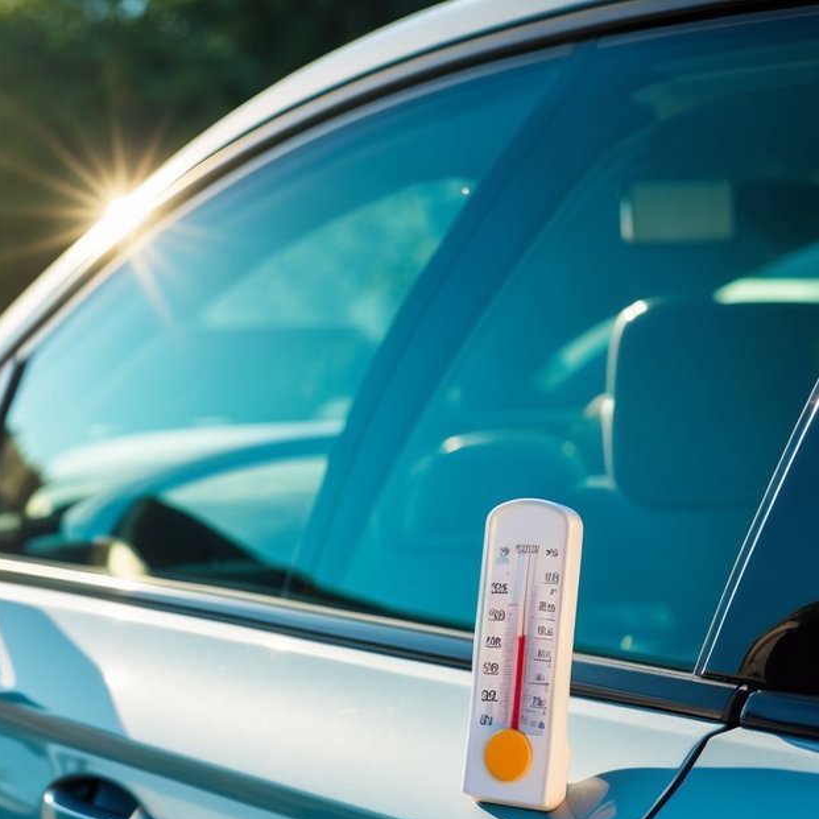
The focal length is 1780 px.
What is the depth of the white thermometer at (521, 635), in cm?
119.2
